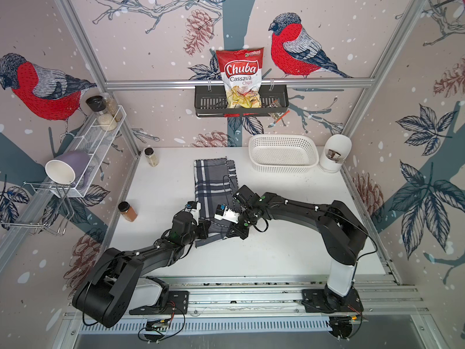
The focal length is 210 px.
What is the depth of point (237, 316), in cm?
72.6
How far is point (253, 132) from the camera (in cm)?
121.0
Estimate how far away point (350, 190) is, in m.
1.080
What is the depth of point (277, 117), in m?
0.910
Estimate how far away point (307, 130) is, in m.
1.209
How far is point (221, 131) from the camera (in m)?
1.208
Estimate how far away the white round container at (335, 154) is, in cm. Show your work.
Endpoints: (330, 173), (340, 135)
True size: about 20.4 cm
Size in the image = sqrt((340 - 330)^2 + (173 - 135)^2) = 39 px
Distance from the camera = focal length * true size / size in the image = 210 * 20.4 / 39 = 109.8 cm
